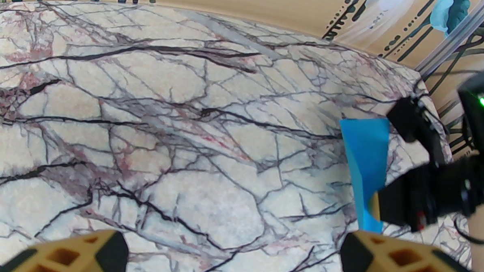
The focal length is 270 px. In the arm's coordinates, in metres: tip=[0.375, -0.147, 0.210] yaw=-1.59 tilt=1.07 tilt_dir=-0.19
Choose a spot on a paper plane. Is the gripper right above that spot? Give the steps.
Paper plane: pixel (365, 167)
Spot straight below the gripper: (168, 257)
Gap right in the picture ≈ 0.207 m
Gap up in the picture ≈ 0.088 m
Picture right, in the arm's axes = (cos(yaw), sin(yaw)) = (cos(-1.59), sin(-1.59)) = (-0.019, -1.000)
Picture up, in the arm's axes = (-sin(yaw), cos(yaw)) = (1.000, -0.019)
Move = gap right × picture right + gap up × picture up = 0.207 × (-0.019, -1.000) + 0.088 × (1.000, -0.019) = (0.084, -0.209) m
Goal = tip + move = (0.375, -0.147) + (0.084, -0.209) = (0.459, -0.356) m
Length of the move = √(0.084² + (-0.209)²) = 0.225 m
Lined up (within 0.02 m)? 0.225 ≥ 0.02, so no
